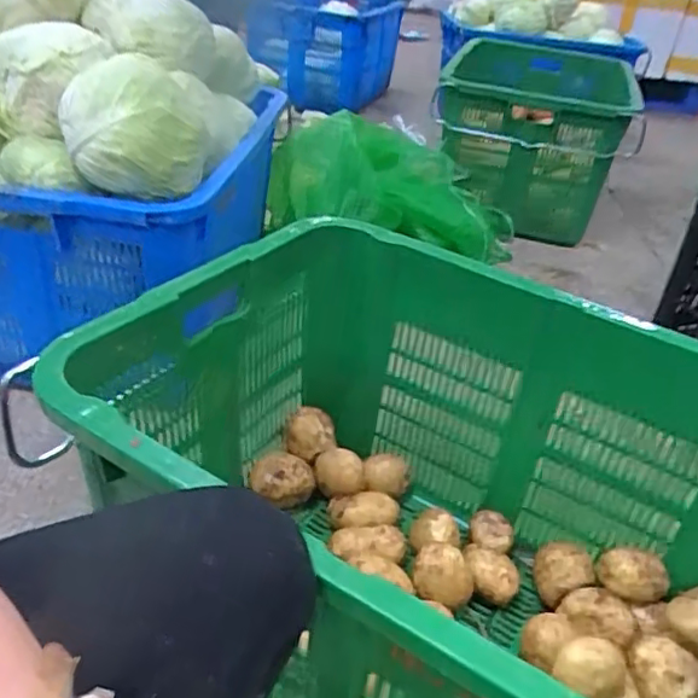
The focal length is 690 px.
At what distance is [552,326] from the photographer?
2.623 ft

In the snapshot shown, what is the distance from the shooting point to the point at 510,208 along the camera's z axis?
92.76 inches

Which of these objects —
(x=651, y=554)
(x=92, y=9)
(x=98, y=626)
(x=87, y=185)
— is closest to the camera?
(x=98, y=626)

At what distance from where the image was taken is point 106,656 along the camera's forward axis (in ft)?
1.124

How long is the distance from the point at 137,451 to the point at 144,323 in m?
0.252

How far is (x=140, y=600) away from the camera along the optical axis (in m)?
0.355

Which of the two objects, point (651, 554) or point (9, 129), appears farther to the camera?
point (9, 129)

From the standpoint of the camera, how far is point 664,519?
2.681 feet

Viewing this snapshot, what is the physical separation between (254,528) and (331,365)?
783 mm

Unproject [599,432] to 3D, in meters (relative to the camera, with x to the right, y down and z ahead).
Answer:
(0.299, 0.100, 0.824)

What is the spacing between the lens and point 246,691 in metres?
0.354

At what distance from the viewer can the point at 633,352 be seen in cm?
75.7

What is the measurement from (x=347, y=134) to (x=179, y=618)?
133.4 cm

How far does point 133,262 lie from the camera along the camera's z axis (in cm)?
94.9

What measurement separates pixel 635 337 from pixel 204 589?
569 mm

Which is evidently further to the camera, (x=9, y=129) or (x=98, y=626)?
(x=9, y=129)

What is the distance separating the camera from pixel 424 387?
952 mm

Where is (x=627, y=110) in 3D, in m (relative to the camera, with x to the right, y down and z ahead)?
(0.785, -0.673, 1.945)

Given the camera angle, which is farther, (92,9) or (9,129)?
(92,9)

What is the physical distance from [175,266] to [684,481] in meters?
0.700

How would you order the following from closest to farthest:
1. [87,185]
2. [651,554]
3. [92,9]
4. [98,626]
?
[98,626], [651,554], [87,185], [92,9]

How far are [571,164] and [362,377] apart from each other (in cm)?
127.0

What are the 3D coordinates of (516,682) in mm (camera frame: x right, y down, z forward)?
(93, 186, 383)
